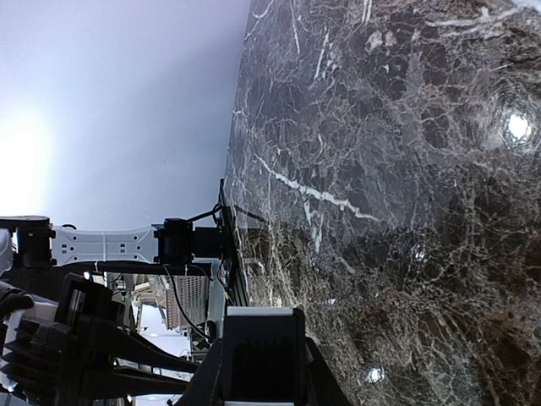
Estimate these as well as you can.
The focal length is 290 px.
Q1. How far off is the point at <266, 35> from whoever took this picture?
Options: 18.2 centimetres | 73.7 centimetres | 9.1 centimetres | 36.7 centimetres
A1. 36.7 centimetres

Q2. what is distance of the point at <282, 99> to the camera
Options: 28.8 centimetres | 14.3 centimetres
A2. 28.8 centimetres

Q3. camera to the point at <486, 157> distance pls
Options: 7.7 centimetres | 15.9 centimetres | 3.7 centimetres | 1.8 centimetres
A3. 7.7 centimetres

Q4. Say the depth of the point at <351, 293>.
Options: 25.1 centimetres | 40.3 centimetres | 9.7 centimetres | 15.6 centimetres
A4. 15.6 centimetres

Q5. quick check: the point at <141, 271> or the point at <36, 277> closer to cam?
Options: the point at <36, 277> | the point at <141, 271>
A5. the point at <36, 277>

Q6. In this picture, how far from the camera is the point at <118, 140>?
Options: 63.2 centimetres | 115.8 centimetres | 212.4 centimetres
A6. 63.2 centimetres

